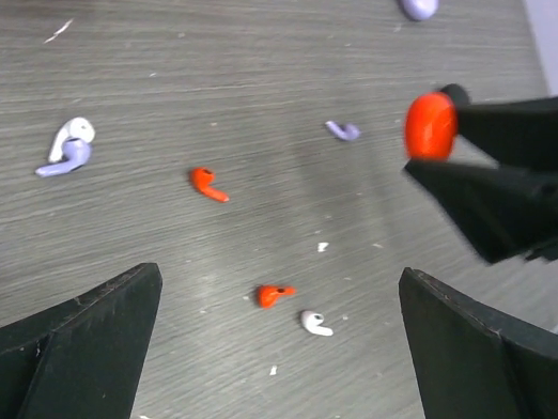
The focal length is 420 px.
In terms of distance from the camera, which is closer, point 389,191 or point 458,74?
point 389,191

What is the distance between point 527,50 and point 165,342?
26.00 inches

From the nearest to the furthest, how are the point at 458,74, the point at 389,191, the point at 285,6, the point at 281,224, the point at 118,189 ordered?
the point at 118,189 → the point at 281,224 → the point at 285,6 → the point at 389,191 → the point at 458,74

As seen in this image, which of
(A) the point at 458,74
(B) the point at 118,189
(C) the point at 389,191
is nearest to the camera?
(B) the point at 118,189

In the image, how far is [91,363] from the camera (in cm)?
9.5

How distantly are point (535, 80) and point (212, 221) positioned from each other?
1.888ft

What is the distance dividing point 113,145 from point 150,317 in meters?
0.169

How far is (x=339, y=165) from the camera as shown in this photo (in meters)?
0.378

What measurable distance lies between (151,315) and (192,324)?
14.6cm

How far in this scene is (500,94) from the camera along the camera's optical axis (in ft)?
1.835

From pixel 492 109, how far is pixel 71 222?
268mm

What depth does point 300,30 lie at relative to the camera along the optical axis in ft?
1.261

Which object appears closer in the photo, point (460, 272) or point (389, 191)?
point (389, 191)

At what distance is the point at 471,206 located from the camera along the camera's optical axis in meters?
0.245

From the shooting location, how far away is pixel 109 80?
0.923 feet

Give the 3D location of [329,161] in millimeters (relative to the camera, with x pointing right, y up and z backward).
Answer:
(45, 42, -372)

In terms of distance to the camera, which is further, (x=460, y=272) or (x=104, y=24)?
(x=460, y=272)

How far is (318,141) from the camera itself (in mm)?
369

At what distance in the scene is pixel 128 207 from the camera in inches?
10.69

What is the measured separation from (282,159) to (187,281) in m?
0.127

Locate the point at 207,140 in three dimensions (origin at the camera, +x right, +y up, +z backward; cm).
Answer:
(-5.2, 5.1, -31.2)

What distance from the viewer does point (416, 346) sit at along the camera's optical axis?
0.128 m

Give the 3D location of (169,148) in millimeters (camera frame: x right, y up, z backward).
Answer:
(-76, 43, -294)
